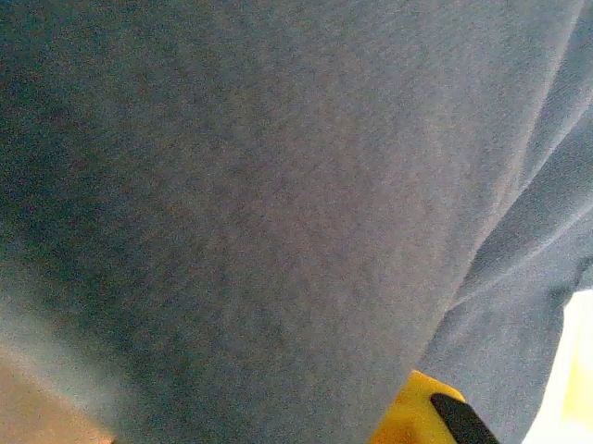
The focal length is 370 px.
The spot at [395, 417] is at a depth of 6 centimetres.
The direct distance between the spot at [410, 386] and the spot at [395, 417] works out to 1 centimetre.
Seen from the camera, the spot at [406, 377] lies at a depth of 7 centimetres.
